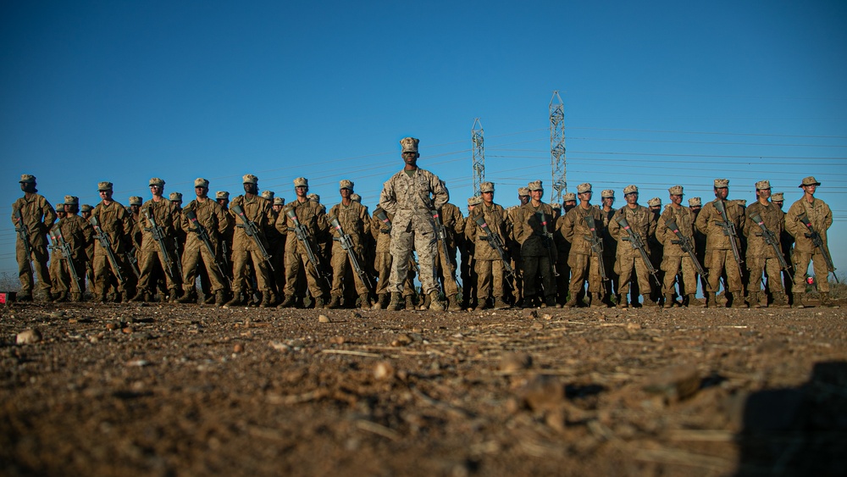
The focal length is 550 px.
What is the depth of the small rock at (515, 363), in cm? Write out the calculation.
Opposite edges: (499, 362), (532, 362)
True size ≈ 18.4 cm
Size in the image = 532 - 499 = 33 px
Distance from the camera = focal length × true size / size in the image = 550 × 18.4 / 33 = 306.7 cm
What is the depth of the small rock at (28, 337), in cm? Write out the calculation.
Opposite edges: (15, 339), (41, 334)
True size ≈ 22.0 cm
Size in the image = √((41 - 15)² + (339 - 334)²) = 26 px
Distance from the camera = focal length × true size / size in the image = 550 × 22.0 / 26 = 465.4 cm
